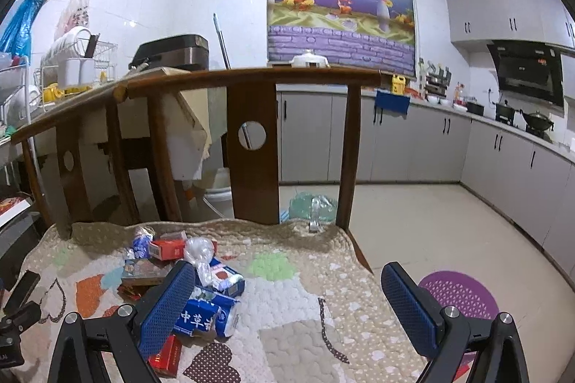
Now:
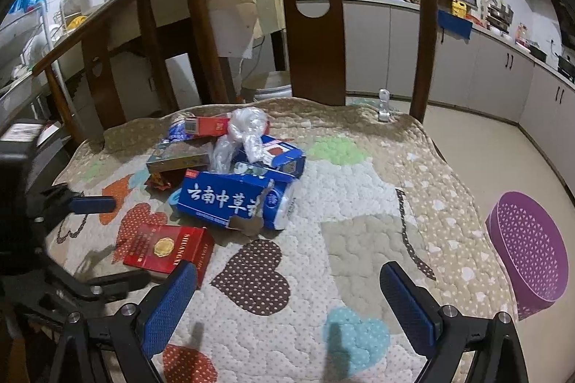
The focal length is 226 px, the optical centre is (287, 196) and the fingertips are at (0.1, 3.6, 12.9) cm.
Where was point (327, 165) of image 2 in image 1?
[263, 282]
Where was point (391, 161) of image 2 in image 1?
[315, 273]
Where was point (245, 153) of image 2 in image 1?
[198, 277]
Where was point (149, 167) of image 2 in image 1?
[123, 280]
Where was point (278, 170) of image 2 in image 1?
[224, 294]
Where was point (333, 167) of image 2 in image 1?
[268, 283]
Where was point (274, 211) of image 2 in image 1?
[223, 325]
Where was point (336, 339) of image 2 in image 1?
out of view
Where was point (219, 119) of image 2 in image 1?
[176, 245]
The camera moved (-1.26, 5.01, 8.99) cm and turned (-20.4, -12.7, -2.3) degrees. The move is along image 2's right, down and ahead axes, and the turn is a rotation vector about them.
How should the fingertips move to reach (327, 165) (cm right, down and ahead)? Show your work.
Same point in image 1: (263, 282)
Lens distortion: too large to triangulate
Depth by eye: about 29.3 cm
Right of the camera = (x - centre x) * depth / focal length = (327 - 287) * 29.3 / 226 = 5.2 cm
Down from the camera = (y - centre y) * depth / focal length = (165 - 196) * 29.3 / 226 = -4.0 cm
Offset = (right, down, depth) - fingertips = (5.2, -4.0, 29.3) - (0.1, 3.6, 12.9) = (5.1, -7.6, 16.4) cm
Between the fingers? no
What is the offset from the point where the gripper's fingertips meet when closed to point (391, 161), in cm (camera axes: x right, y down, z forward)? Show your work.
Same point in image 1: (315, 273)
Lens distortion: too large to triangulate
Depth by eye: about 28.6 cm
Right of the camera: about 14.4 cm
Down from the camera: about -4.9 cm
Offset = (right, down, depth) - fingertips = (14.4, -4.9, 28.6) - (0.1, 3.6, 12.9) = (14.3, -8.5, 15.7) cm
Between the fingers? no
